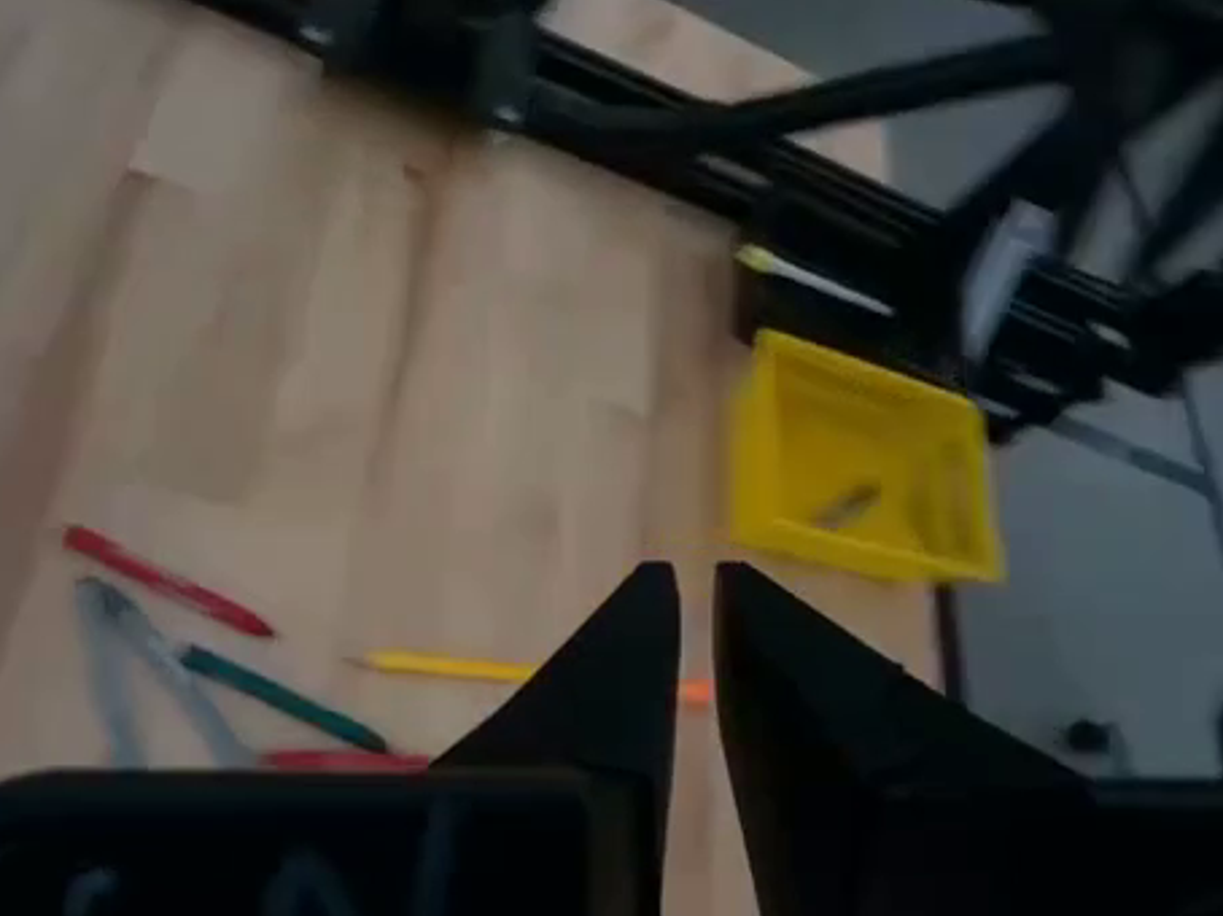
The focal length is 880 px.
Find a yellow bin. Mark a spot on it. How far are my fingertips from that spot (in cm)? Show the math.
Where the fingertips would meet: pixel (708, 613), depth: about 11.0 cm
Yellow bin: pixel (857, 443), depth: about 54.0 cm
Forward = object depth - fingertip depth = 54.0 - 11.0 = 43.0 cm
Right of the fingertips: about 13.2 cm
Down from the fingertips: about -3.0 cm
Distance = sqrt(forward^2 + right^2 + down^2) = sqrt(43.0^2 + 13.2^2 + (-3.0)^2) = 45.1 cm
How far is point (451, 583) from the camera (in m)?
0.39
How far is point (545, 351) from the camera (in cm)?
46.7
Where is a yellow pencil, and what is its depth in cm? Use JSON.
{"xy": [410, 664], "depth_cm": 36.7}
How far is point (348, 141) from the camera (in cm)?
46.3
